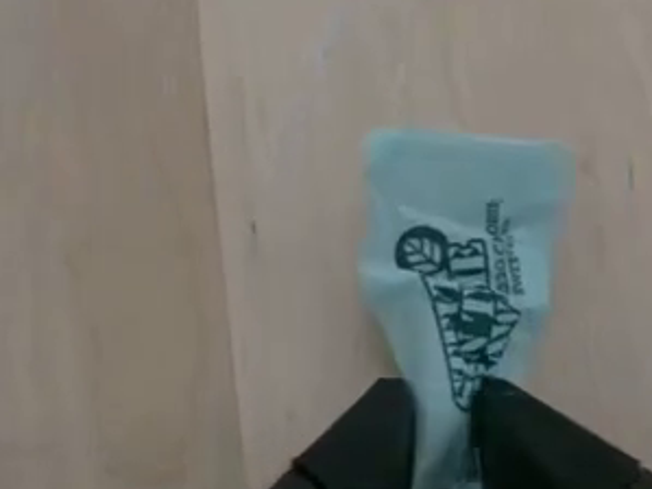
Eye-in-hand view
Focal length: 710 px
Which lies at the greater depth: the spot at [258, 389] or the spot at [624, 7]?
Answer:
The spot at [624, 7] is deeper.
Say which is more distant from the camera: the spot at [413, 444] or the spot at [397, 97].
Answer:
the spot at [397, 97]
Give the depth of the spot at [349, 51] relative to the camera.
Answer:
14.4 centimetres, roughly.
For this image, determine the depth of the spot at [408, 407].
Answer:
Around 9.4 centimetres.
